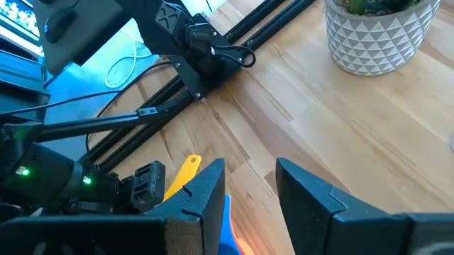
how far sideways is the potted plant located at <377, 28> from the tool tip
16.4 centimeters to the right
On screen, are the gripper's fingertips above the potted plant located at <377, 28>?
no
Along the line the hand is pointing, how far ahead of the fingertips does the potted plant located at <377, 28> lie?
20.1 centimeters
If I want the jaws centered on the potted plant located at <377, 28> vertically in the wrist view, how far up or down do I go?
7.1 centimeters up
